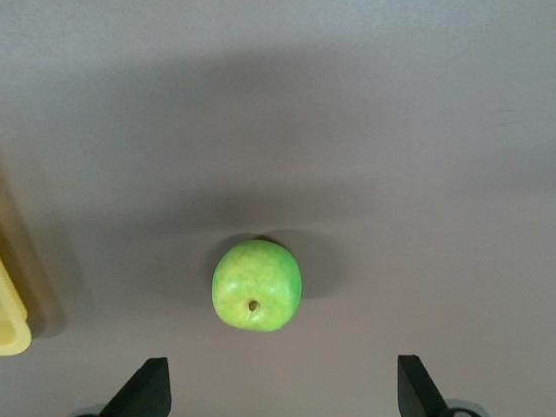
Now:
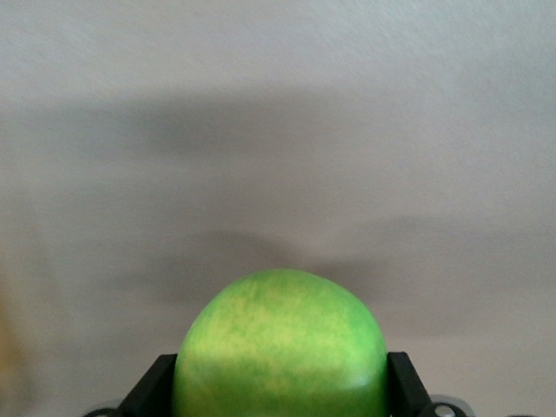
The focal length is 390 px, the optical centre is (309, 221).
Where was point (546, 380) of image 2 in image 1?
[383, 307]
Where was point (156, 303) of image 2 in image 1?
[133, 261]
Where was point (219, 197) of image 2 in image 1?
[163, 197]
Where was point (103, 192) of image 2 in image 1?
[96, 195]
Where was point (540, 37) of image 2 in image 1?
[336, 103]
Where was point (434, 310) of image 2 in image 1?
[303, 263]
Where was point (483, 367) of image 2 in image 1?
[341, 298]
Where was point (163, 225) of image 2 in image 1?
[132, 213]
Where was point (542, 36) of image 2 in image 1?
[337, 102]
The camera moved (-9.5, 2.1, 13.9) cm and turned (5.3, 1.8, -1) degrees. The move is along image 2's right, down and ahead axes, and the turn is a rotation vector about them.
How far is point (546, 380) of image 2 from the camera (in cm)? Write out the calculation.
In image 1: (383, 307)
Lens distortion: small
With the camera's turn undone = (383, 307) rotated by (-5.3, -1.8, 1) degrees = (370, 346)
Shift in x = 370 - 546 = -176 px
Pixels from centre = 370 - 309 = 61 px
Depth = (focal length * move right - pixels from centre * move ahead) / shift = (390 * (-9.5) - 61 * 13.9) / (-176) = (-3705 - 847.9) / (-176) = -4552.9 / (-176) = 25.9 cm
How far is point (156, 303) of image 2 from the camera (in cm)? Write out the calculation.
In image 1: (133, 261)
Lens distortion: small
With the camera's turn undone = (133, 261) rotated by (-5.3, -1.8, 1) degrees = (114, 296)
Shift in x = 114 - 156 = -42 px
Pixels from centre = 114 - 309 = -195 px
Depth = (focal length * move right - pixels from centre * move ahead) / shift = (390 * (-9.5) - (-195) * 13.9) / (-42) = (-3705 - (-2710.5)) / (-42) = -994.5 / (-42) = 23.7 cm
